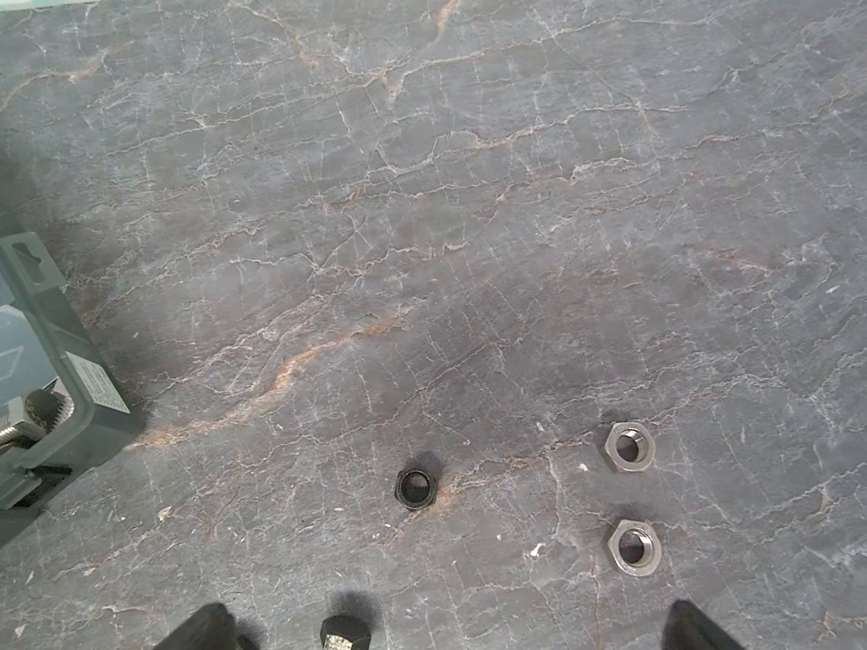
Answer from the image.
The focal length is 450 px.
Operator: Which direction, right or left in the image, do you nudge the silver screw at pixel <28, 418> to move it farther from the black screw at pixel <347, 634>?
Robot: Left
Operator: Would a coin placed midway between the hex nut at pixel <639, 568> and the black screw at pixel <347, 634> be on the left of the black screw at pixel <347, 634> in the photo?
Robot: No
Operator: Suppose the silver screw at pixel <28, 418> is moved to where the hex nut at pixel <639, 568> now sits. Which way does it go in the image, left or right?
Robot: Right
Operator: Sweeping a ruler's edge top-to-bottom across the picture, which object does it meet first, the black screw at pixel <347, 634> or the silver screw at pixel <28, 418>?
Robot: The silver screw
